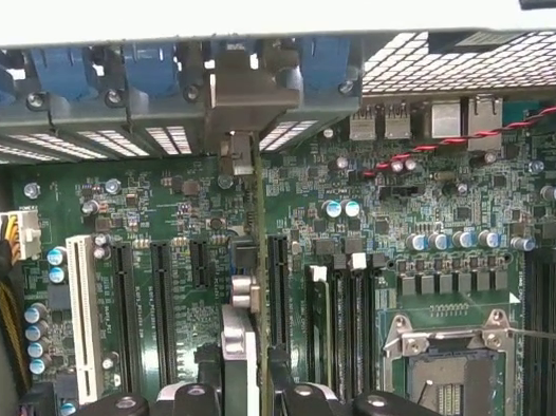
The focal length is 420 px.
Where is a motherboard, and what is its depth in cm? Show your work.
Position in the image: (394, 263)
Edge pixels: (22, 271), (525, 282)
Apparent size = √((525 - 22)² + (282 - 271)²) = 503 px
Physical size ≈ 27.6 cm
Depth = focal length · physical size / apparent size = 420 · 27.6 / 503 = 23.0 cm
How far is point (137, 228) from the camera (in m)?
0.219
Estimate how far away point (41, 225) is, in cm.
21.6
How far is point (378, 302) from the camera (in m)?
0.228
